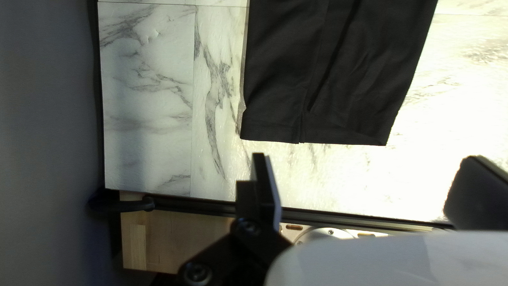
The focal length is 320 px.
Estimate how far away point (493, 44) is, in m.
0.441
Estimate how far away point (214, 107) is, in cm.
52.0
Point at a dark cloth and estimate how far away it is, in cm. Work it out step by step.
Location: (333, 53)
Edge pixels: (245, 68), (413, 72)
Size in the image = sqrt((413 - 245)^2 + (72 - 68)^2) = 168 px
Actual size ≈ 24.3 cm
Distance from the camera = focal length * actual size / size in the image = 320 * 24.3 / 168 = 46.3 cm
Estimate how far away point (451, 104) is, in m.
0.469
